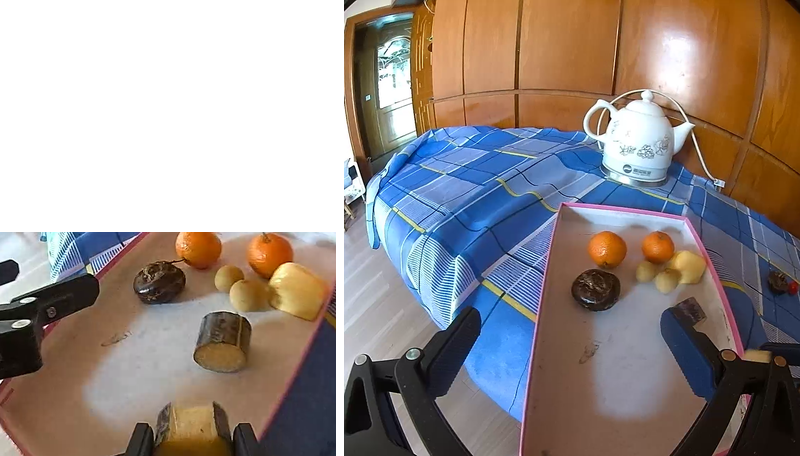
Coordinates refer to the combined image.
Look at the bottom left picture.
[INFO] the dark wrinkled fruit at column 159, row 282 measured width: 0.05 m.
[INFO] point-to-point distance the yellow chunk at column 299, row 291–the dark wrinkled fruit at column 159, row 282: 0.11 m.
